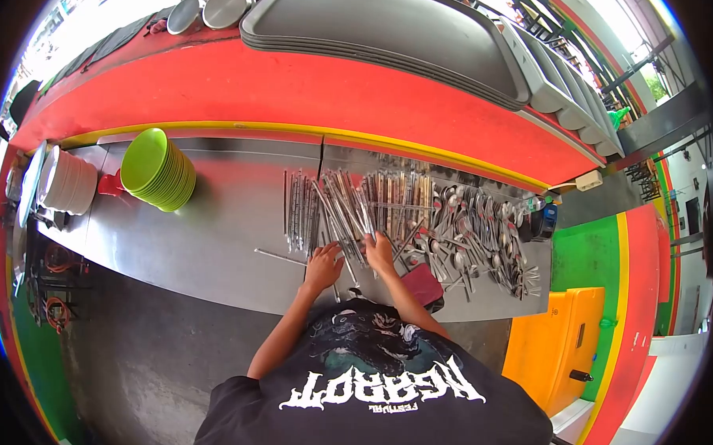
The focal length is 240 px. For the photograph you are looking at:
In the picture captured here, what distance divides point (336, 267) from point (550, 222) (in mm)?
867

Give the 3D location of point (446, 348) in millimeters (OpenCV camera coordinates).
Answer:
(130, 181, 298)

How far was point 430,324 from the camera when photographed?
0.448 m

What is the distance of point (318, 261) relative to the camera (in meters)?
0.566

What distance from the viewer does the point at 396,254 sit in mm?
688

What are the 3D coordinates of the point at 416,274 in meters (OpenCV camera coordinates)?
(0.172, 0.149, 0.675)

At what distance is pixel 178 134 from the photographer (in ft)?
2.004

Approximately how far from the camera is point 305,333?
440 millimetres

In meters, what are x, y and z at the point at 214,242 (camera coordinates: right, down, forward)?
(-0.415, 0.058, 0.619)

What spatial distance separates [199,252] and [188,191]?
182 millimetres

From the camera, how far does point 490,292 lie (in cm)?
73.3

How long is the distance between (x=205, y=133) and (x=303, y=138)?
1.078ft

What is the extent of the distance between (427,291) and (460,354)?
37.2cm

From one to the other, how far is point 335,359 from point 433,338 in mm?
150

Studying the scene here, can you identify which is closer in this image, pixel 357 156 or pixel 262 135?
pixel 262 135

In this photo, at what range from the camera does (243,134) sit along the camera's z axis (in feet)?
2.121

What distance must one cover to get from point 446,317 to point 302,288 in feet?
1.545

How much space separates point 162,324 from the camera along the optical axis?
1162 mm

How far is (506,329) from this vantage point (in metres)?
1.581
